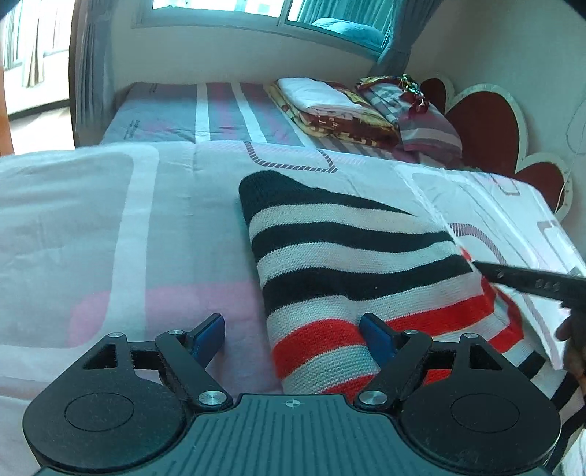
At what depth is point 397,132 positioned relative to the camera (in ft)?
4.089

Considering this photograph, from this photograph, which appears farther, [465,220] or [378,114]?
[378,114]

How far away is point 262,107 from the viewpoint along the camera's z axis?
48.44 inches

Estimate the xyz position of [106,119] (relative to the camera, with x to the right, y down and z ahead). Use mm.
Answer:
(-1050, -773, 1138)

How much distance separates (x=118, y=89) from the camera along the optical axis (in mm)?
1126

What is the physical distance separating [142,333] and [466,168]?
1.982 metres

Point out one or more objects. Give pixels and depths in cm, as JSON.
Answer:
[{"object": "red heart-shaped headboard", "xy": [487, 128], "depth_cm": 130.2}]

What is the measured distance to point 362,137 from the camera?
1.182m

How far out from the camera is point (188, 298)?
16.4 centimetres

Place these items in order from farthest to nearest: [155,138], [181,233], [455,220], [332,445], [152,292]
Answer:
[155,138] → [455,220] → [181,233] → [152,292] → [332,445]

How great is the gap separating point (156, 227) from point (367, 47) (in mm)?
2080

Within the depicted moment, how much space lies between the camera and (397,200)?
310 millimetres

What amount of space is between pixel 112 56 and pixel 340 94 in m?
1.297

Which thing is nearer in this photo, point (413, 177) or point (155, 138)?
point (413, 177)

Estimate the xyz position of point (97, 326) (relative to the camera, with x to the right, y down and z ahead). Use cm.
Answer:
(-11.7, 4.2, 13.0)

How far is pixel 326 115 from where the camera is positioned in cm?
106.0

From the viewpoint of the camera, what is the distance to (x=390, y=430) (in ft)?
0.178

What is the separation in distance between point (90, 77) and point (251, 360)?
5.353 ft
